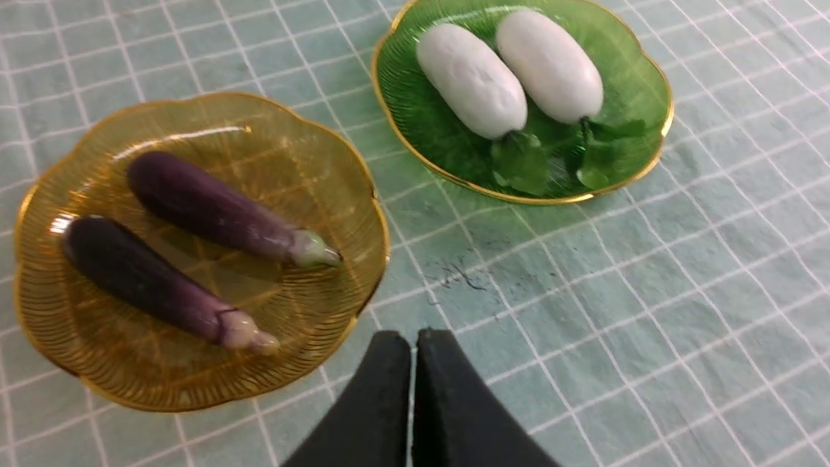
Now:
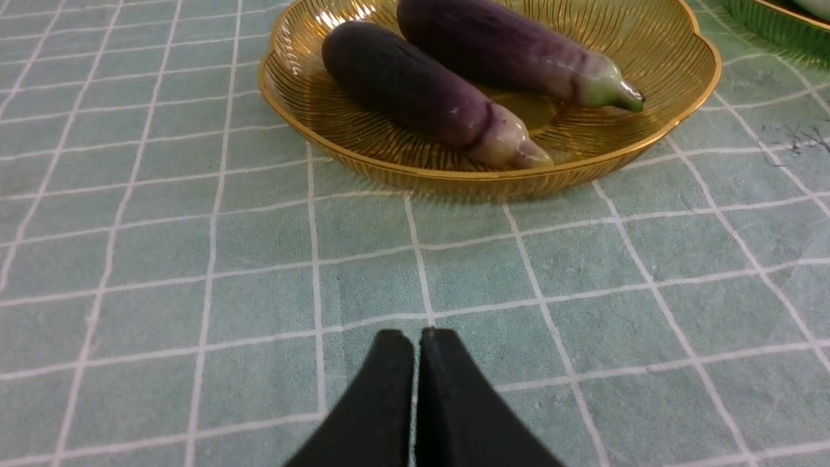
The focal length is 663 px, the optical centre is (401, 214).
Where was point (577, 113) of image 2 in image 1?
[295, 269]
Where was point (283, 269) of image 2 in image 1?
out of view
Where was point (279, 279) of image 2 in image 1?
out of view
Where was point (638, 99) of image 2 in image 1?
[338, 259]
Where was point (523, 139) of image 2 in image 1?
[255, 332]
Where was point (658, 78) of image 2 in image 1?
[353, 228]
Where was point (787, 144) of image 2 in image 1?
[442, 279]
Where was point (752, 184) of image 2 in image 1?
[416, 327]
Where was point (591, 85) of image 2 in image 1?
[302, 255]
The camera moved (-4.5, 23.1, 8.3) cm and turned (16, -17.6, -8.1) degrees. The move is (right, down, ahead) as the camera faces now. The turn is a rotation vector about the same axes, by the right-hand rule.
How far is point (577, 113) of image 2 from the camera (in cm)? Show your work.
Match in image 1: (295, 269)
Lens distortion: small
Without the rotation = (295, 269) rotated by (-16, 17.6, 8.1) degrees = (480, 463)
Parallax in y = 463 - 113 = 350 px
Pixels from centre = 463 - 214 = 249 px
Depth = (focal length * move down - pixels from centre * move ahead) / parallax = (663 * 23.1 - 249 * 8.3) / 350 = (15315.3 - 2066.7) / 350 = 13248.6 / 350 = 37.9 cm
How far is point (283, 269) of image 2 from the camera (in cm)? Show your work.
Match in image 1: out of view, so can't triangulate
Depth by eye ≈ 30.0 cm
